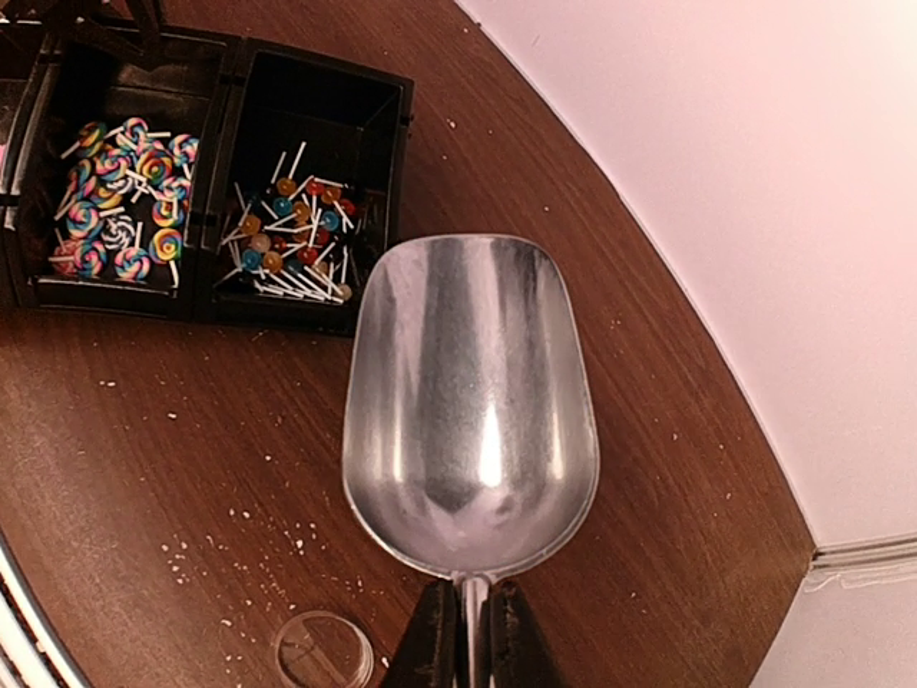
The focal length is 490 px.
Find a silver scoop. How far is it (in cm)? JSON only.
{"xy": [473, 445], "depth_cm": 11.7}
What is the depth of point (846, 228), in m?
0.408
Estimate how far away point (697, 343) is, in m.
0.548
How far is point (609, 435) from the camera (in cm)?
43.8
